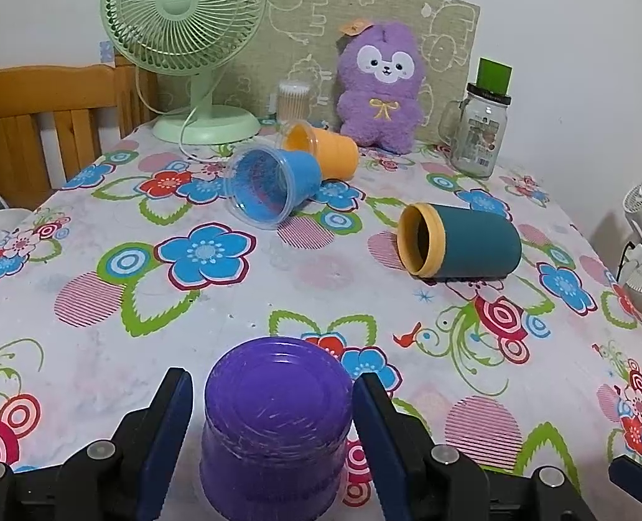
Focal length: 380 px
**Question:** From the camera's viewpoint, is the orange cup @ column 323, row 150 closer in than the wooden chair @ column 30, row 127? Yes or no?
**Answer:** Yes

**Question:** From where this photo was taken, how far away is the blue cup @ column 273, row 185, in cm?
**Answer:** Around 37.9 cm

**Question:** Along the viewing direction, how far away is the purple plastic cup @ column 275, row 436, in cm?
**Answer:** Around 11.8 cm

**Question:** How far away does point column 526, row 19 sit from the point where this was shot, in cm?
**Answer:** Around 52.8 cm

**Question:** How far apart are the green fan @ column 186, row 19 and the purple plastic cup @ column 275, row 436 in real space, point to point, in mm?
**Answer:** Around 465 mm

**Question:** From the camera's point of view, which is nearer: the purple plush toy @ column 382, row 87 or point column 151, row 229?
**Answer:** Point column 151, row 229

